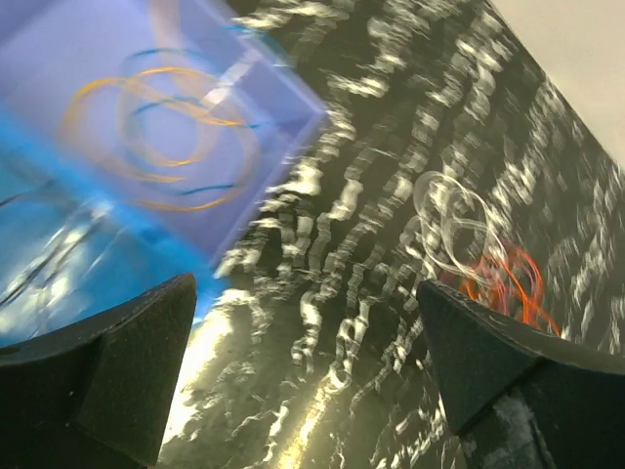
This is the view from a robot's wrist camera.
Prompt: At what distance from the camera does point x=70, y=299 appear?
Options: 18.7 inches | 4.6 inches | 7.4 inches | 11.7 inches
Response: 11.7 inches

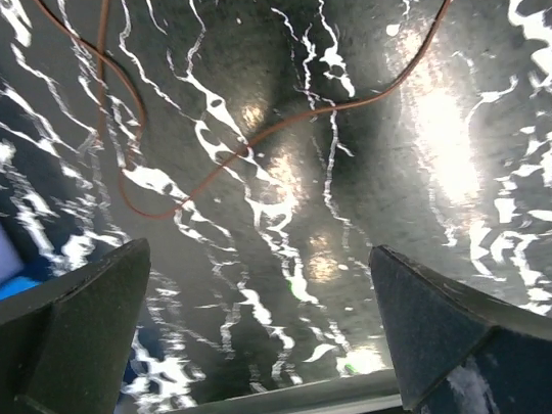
Prompt: At what distance from the camera does point x=423, y=62 appear?
Options: 4.4 inches | 7.7 inches
Response: 7.7 inches

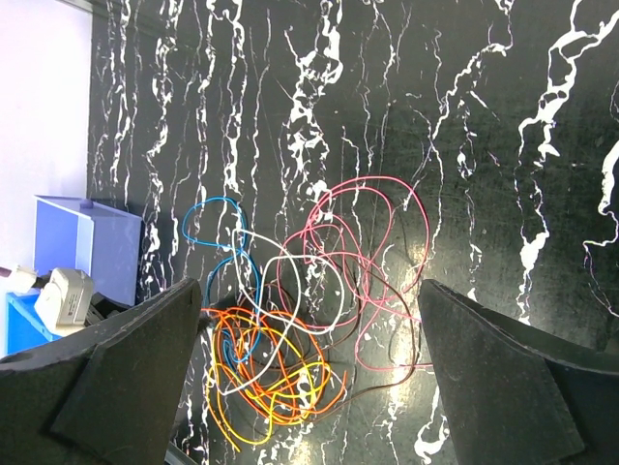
Prompt: At what distance from the camera does point x=74, y=98 appear?
Options: 45.9 inches | 27.7 inches
Response: 27.7 inches

